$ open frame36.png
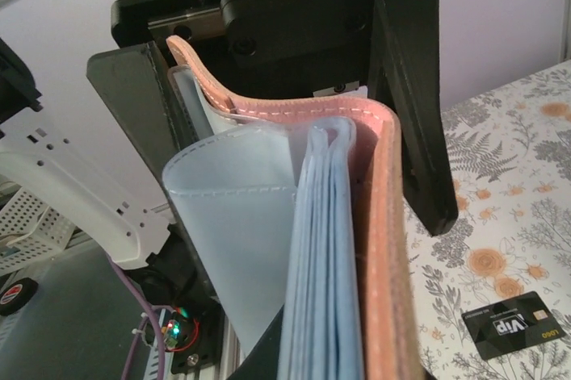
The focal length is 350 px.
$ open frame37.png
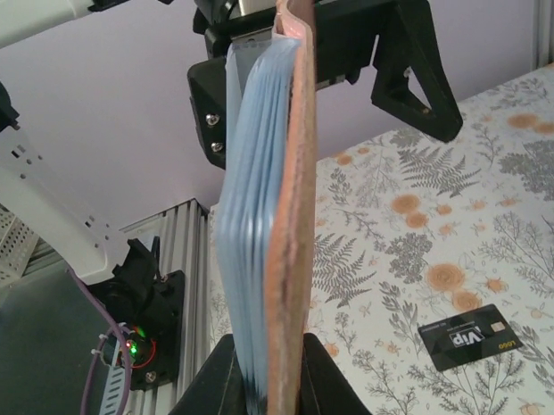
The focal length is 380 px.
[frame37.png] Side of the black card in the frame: right.
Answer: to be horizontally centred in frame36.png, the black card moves left.
